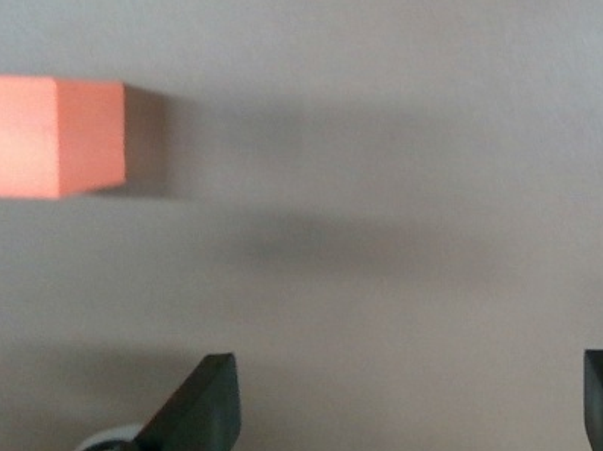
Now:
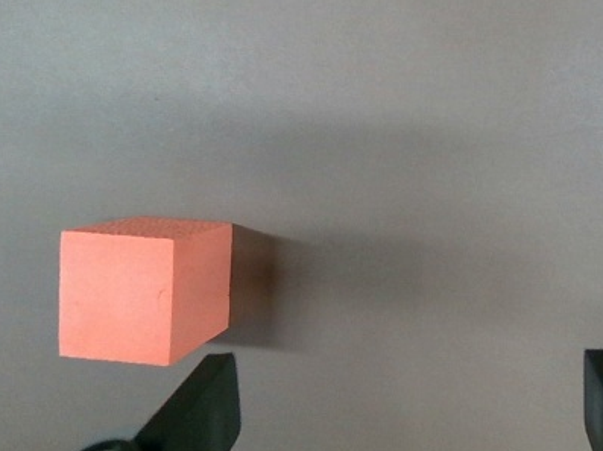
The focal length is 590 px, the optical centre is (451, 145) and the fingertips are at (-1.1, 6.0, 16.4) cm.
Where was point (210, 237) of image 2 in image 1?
[97, 88]
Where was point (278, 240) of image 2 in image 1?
[170, 98]
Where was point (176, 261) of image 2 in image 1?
[59, 101]
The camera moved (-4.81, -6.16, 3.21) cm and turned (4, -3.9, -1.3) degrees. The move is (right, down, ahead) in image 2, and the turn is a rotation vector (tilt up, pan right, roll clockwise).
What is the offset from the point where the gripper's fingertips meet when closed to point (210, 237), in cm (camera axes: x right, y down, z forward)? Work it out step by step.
Same point in image 1: (97, 88)
Lens distortion: small
With the camera's turn undone = (97, 88) rotated by (-4, 3.9, 1.3) degrees = (152, 123)
Shift in y = 123 - 237 = -114 px
Pixels from centre = 123 - 145 = -22 px
Depth = (focal length * move down - pixels from centre * move ahead) / shift = (590 * (-6.16) - (-22) * 3.21) / (-114) = (-3634.4 - (-70.62)) / (-114) = -3563.78 / (-114) = 31.3 cm
Right of the camera ~ -12.9 cm
Down from the camera ~ 4.9 cm
Offset = (right, down, depth) - fingertips = (-12.9, 4.9, 31.3) - (-1.1, 6.0, 16.4) = (-11.8, -1.1, 14.9) cm
Is that point where the fingertips would close? no
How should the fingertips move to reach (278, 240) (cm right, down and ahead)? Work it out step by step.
Same point in image 1: (170, 98)
Lens distortion: small
With the camera's turn undone = (170, 98) rotated by (-4, 3.9, 1.3) degrees = (219, 134)
Shift in y = 134 - 240 = -106 px
Pixels from centre = 134 - 145 = -11 px
Depth = (focal length * move down - pixels from centre * move ahead) / shift = (590 * (-6.16) - (-11) * 3.21) / (-106) = (-3634.4 - (-35.31)) / (-106) = -3599.09 / (-106) = 34.0 cm
Right of the camera = (x - centre x) * depth / focal length = (278 - 451) * 34.0 / 590 = -10.0 cm
Down from the camera = (y - centre y) * depth / focal length = (240 - 145) * 34.0 / 590 = 5.5 cm
Offset = (right, down, depth) - fingertips = (-10.0, 5.5, 34.0) - (-1.1, 6.0, 16.4) = (-8.9, -0.5, 17.6) cm
Is that point where the fingertips would close? no
